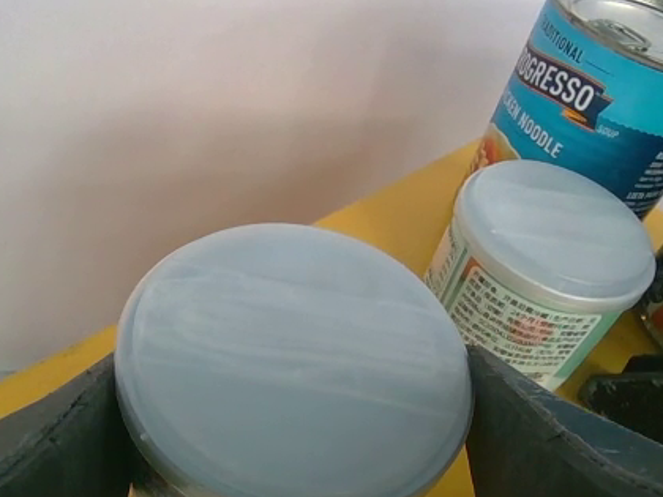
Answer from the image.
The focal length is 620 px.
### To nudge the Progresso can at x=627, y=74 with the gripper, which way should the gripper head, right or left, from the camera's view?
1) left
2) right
2

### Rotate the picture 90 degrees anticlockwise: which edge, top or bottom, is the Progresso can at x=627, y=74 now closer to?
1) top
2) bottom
1

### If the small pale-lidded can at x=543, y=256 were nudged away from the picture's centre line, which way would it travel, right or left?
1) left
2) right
2

